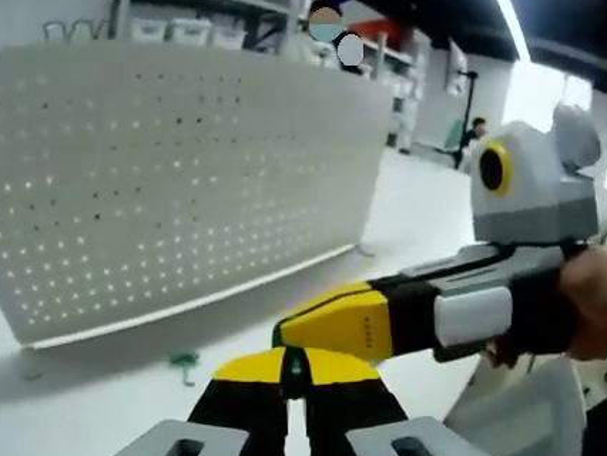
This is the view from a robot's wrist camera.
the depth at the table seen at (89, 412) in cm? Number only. 23.3
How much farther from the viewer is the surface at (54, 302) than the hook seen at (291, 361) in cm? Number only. 17.0
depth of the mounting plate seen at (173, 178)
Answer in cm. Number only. 33.6
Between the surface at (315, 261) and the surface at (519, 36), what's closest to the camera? surface at (315, 261)
